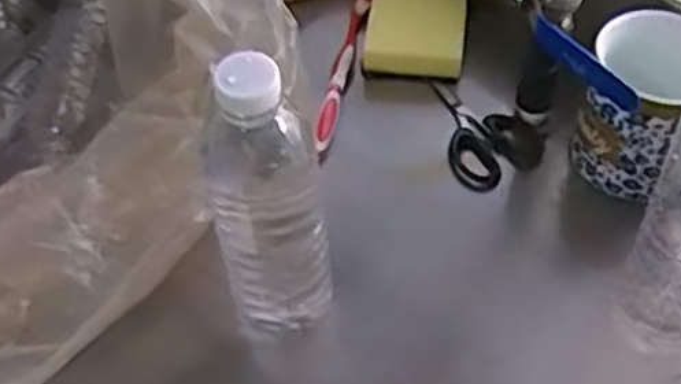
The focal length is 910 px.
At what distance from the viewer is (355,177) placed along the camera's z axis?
2.200 feet

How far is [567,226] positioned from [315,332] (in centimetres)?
22.1

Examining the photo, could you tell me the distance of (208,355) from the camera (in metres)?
0.581

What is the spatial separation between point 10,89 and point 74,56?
2.55 inches

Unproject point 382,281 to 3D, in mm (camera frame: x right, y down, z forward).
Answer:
(29, 60, 612)

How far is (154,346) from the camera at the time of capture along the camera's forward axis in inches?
22.98

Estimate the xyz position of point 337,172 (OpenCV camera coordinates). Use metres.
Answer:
(-0.002, -0.015, 0.670)

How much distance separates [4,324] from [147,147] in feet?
0.475

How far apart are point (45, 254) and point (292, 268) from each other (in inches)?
6.95

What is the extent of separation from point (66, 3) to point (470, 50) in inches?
14.63

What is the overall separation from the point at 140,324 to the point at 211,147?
0.591 ft

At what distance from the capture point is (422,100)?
2.361 feet

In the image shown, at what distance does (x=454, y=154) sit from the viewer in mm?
668

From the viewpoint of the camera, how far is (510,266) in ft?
2.426

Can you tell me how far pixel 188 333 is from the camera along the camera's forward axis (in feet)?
1.914

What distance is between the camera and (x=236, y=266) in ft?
1.728

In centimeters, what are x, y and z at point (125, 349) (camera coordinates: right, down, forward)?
(-13.6, 9.9, 58.4)

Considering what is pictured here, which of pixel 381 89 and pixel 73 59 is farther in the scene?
pixel 73 59

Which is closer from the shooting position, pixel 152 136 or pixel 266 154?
pixel 266 154

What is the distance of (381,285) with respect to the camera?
24.08 inches

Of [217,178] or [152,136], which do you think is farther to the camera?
[152,136]

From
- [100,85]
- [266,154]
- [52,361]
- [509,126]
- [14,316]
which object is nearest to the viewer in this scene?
[266,154]

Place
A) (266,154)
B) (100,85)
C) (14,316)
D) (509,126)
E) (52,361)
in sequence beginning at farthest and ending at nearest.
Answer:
(100,85) > (509,126) > (14,316) > (52,361) > (266,154)
